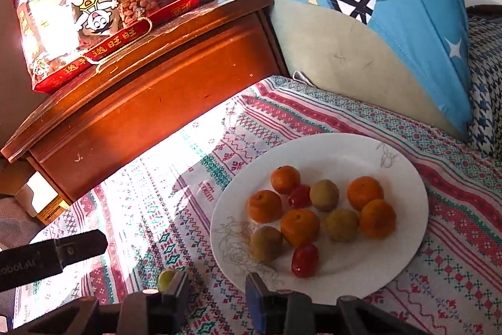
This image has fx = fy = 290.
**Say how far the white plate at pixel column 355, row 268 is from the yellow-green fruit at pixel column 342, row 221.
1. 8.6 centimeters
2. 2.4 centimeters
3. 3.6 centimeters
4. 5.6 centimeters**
3

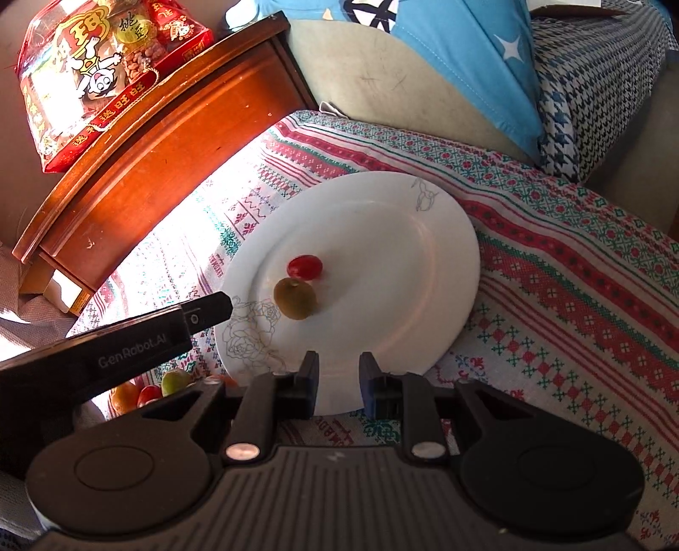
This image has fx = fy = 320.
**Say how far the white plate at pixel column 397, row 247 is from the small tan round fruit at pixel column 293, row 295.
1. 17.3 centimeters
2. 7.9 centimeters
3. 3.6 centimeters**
2

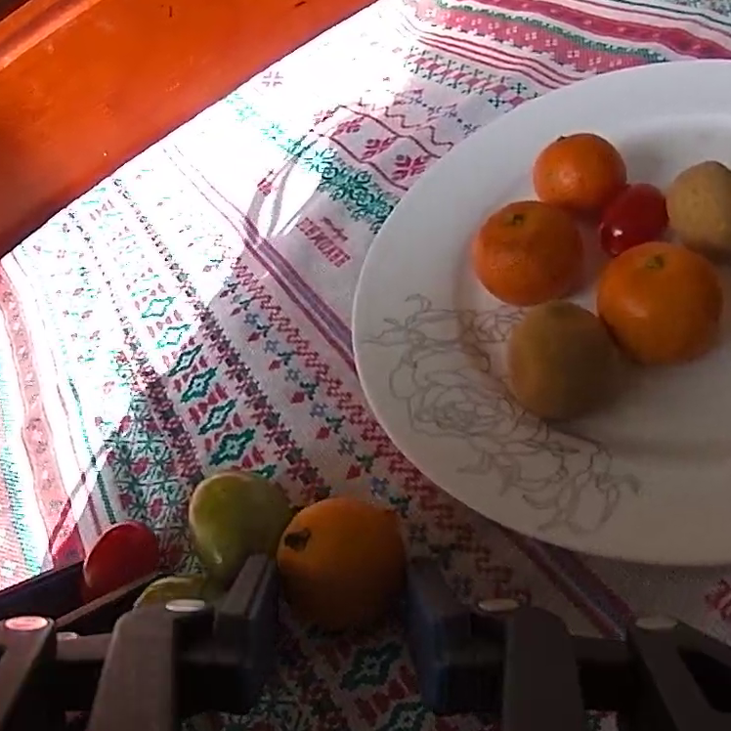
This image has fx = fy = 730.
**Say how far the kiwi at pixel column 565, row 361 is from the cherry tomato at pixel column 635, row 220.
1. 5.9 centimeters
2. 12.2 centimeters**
1

